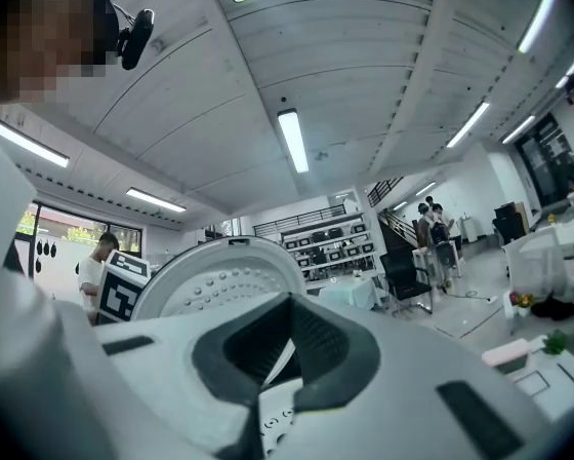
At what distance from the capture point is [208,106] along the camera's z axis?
126.1 centimetres

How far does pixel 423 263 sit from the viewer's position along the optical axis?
2372mm

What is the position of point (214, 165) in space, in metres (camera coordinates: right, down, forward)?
(-1.173, -1.019, 2.255)

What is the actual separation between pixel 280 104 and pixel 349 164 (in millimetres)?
2062

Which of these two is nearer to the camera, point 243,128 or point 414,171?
point 243,128

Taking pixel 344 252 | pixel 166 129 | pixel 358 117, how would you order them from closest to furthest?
pixel 166 129 < pixel 358 117 < pixel 344 252

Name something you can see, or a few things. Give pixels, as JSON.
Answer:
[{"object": "inner plate", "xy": [215, 275]}]

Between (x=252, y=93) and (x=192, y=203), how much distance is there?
2861mm

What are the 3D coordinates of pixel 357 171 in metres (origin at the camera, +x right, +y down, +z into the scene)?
(1.655, -1.357, 3.295)

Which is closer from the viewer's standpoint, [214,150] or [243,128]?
[243,128]

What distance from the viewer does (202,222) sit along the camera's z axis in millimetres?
3876

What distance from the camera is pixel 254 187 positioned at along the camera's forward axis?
10.546 ft

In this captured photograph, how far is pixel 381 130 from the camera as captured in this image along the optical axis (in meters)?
2.03

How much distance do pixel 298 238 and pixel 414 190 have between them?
13.456 feet

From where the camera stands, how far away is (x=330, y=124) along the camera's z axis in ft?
6.06

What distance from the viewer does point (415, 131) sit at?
2005 millimetres

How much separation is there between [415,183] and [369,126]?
10.204 ft

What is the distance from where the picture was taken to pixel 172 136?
1476mm
